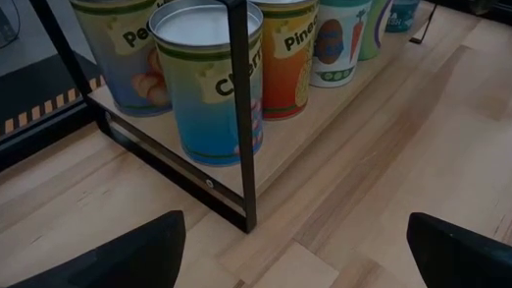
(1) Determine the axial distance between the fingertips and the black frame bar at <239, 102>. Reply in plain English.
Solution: Estimated 6.9 cm.
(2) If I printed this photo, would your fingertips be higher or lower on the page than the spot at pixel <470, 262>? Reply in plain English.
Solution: In the photo, the fingertips appear higher than the spot at pixel <470, 262>.
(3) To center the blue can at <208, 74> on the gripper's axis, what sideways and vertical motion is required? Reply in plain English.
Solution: Move the gripper 4.8 cm left and 4.7 cm up.
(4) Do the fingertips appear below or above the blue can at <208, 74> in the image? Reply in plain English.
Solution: In the image, the fingertips are below the blue can at <208, 74>.
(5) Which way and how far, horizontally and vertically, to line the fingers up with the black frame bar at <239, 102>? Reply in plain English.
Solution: It needs 2.8 cm left and 3.4 cm up.
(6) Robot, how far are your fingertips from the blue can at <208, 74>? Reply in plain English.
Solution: 11.7 cm, roughly.
